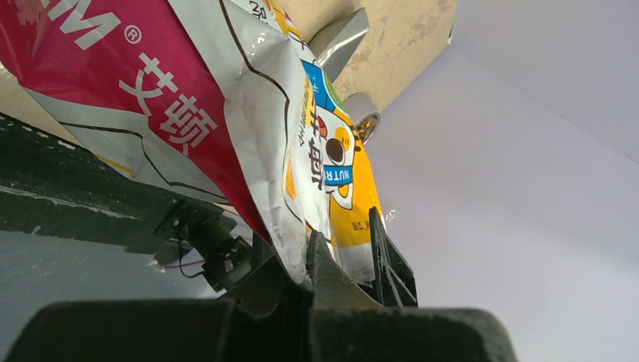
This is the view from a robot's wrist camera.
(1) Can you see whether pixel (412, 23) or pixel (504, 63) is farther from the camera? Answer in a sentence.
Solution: I think pixel (504, 63).
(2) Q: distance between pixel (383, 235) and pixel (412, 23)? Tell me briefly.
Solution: About 0.593 m.
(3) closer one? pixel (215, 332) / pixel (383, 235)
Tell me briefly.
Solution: Pixel (215, 332).
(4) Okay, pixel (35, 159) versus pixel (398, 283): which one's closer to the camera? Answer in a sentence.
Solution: It looks like pixel (398, 283) is nearer.
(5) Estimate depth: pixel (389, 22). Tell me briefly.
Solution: About 0.598 m.
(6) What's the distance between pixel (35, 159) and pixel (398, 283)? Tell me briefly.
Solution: Looks like 0.347 m.
